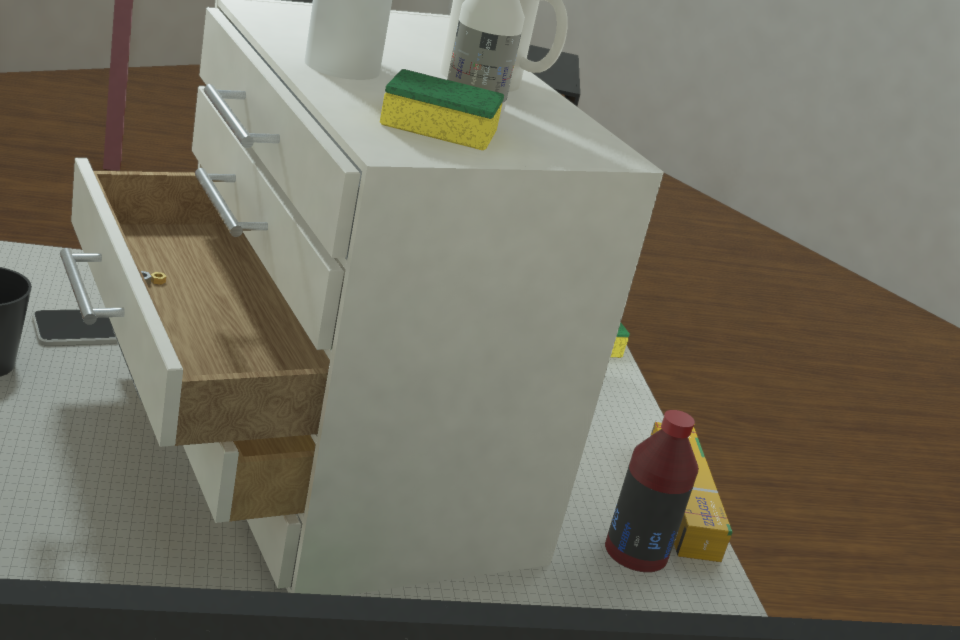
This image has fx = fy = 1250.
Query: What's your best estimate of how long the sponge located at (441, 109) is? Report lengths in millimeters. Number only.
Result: 93
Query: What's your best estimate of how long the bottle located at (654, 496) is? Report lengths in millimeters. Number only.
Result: 170
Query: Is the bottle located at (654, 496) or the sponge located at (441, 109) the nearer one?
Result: sponge
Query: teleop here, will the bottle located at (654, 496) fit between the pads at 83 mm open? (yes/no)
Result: Yes
